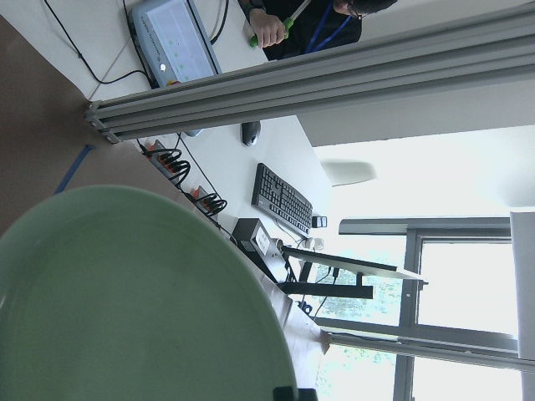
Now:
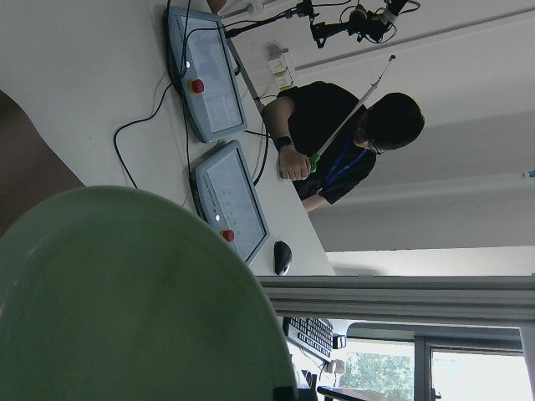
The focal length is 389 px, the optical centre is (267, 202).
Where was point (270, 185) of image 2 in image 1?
[234, 49]
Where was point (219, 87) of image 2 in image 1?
out of view
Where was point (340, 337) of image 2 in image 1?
[320, 218]
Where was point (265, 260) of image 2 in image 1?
[231, 130]
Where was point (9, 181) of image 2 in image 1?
out of view
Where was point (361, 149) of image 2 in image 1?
[343, 17]
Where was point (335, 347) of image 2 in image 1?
[314, 225]
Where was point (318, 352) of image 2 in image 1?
[294, 226]
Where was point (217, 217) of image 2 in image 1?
[163, 67]
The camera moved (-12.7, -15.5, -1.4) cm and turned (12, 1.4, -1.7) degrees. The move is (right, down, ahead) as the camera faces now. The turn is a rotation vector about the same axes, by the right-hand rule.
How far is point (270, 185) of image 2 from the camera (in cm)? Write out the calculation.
Match in image 1: (234, 49)
Lens distortion: small
Corrected for the turn = (234, 49) rotated by (-12, -1.4, 1.7) degrees = (230, 136)
Disparity in y = 136 - 185 = -49 px
Pixels from centre = 136 - 202 = -66 px
Depth = (focal length * move down - pixels from centre * move ahead) / disparity = (389 * (-15.5) - (-66) * (-1.4)) / (-49) = (-6029.5 - 92.4) / (-49) = -6121.9 / (-49) = 124.9 cm
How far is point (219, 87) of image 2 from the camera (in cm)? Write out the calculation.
Match in image 1: out of view, so can't triangulate
Estimated depth ~ 96.9 cm
